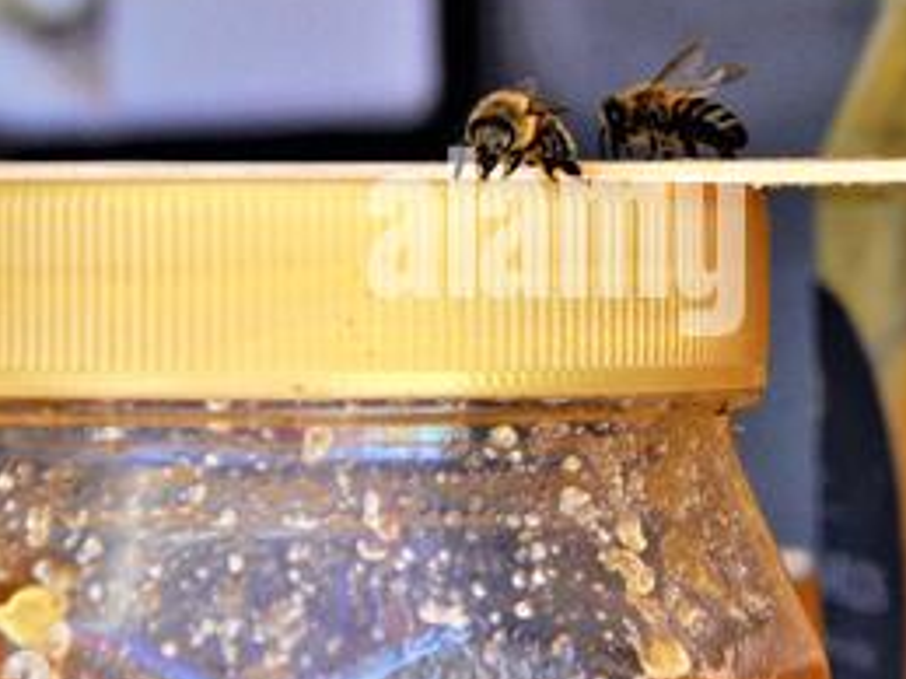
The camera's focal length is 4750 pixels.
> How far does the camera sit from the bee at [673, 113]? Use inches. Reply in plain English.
The z-distance from the camera to the bee at [673, 113] is 15.5 in.
